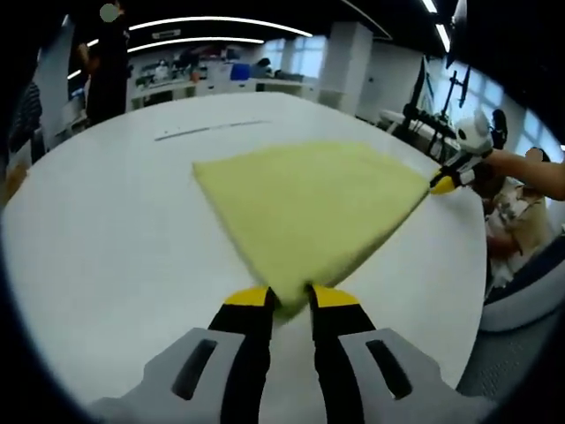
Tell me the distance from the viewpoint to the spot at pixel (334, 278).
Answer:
roughly 0.136 m
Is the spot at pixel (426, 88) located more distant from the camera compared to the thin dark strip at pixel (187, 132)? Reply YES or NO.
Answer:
YES
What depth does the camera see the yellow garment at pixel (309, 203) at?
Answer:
roughly 0.199 m
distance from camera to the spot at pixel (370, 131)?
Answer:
roughly 0.569 m
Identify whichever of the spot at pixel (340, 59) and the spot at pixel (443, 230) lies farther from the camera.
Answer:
the spot at pixel (340, 59)
